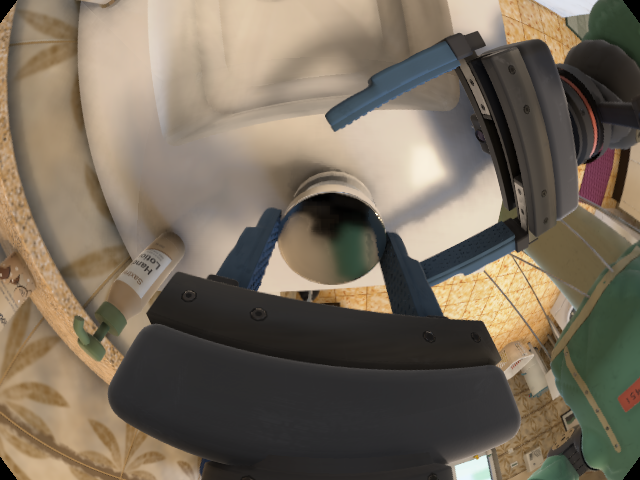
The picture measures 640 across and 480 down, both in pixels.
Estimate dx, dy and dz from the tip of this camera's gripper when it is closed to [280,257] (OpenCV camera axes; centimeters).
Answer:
(-4.6, 2.1, 6.7)

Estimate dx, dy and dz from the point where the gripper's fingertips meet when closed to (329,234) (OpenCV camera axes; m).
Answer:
(-0.002, 0.001, -0.013)

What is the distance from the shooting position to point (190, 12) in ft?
0.45

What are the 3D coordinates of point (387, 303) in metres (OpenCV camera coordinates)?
(0.451, 0.425, 1.474)

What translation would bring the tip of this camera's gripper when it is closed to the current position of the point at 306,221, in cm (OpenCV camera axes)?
(-1.6, -0.6, -1.7)

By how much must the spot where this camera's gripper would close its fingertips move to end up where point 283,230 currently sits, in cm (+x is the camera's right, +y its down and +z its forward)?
(-3.0, -0.1, -1.3)

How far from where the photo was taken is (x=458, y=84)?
0.13 meters

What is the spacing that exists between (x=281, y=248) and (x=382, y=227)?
0.06 meters

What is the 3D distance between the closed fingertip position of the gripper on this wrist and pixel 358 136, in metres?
0.08

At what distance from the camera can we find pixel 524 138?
0.08 m

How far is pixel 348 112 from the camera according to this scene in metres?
0.10

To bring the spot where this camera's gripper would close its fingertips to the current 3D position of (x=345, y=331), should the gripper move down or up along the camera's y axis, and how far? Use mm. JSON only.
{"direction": "down", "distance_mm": 29}

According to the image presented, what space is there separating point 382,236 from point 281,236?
2.43 inches

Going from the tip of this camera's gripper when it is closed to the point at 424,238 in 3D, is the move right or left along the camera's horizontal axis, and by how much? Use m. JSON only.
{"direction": "right", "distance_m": 0.089}

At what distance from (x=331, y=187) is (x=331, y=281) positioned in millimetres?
64

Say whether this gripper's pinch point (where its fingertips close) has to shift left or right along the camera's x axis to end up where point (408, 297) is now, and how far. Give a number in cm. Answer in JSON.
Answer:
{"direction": "right", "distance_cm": 3.2}

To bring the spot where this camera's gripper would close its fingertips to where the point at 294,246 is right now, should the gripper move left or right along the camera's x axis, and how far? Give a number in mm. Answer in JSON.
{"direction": "left", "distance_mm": 24}

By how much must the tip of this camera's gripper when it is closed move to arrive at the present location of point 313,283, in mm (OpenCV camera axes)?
(-15, 49, 82)

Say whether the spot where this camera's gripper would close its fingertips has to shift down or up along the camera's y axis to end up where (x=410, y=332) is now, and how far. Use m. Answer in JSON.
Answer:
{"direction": "down", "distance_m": 0.032}

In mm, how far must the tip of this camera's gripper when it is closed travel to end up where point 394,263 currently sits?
47
